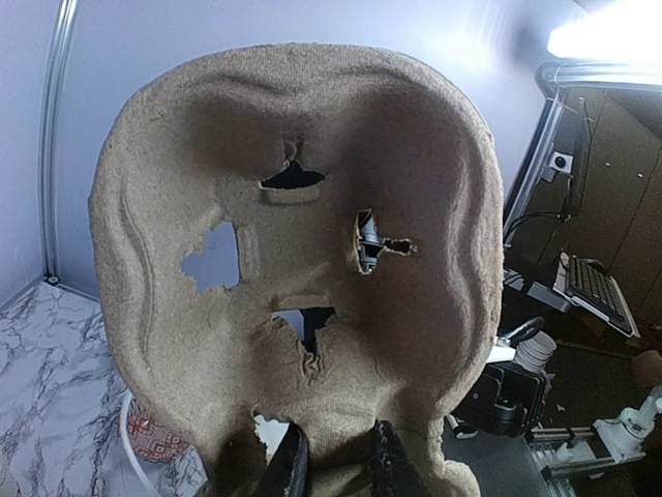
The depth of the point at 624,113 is 208 cm.
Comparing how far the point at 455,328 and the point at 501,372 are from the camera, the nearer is the point at 455,328.
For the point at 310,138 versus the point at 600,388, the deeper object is the point at 600,388.
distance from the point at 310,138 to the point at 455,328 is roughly 6 cm
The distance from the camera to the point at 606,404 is 207 cm.
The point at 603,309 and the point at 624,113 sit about 284 cm from each other.
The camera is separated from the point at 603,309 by 47 cm.
